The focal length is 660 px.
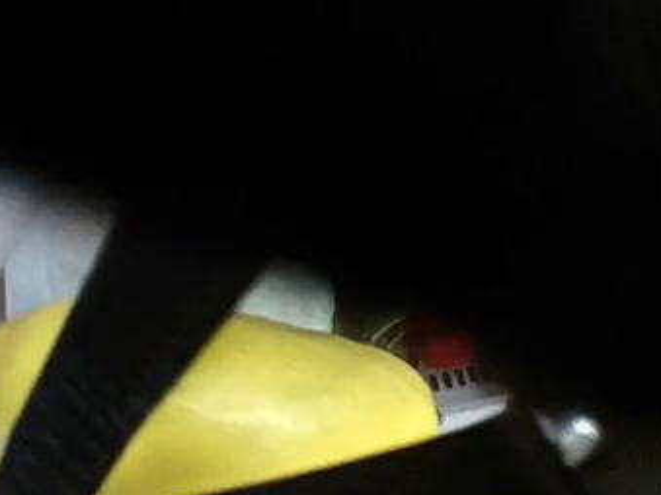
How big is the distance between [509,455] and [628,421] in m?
0.015

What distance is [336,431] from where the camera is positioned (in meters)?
0.102

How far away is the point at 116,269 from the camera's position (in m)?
0.047

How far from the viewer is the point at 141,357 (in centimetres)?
5.0

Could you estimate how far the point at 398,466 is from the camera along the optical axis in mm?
64

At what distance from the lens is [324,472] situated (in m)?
0.066

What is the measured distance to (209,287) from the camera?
46 mm

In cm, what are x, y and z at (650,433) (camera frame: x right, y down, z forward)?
(2.6, 1.6, 4.9)

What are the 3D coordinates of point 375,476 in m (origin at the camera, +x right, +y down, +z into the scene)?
(0.004, 0.023, 0.063)

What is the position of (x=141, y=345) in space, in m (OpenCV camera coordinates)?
(-0.015, 0.008, 0.049)

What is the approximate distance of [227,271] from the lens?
1.79 inches

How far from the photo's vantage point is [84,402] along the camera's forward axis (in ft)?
0.173

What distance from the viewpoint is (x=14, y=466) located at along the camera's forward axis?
0.191ft
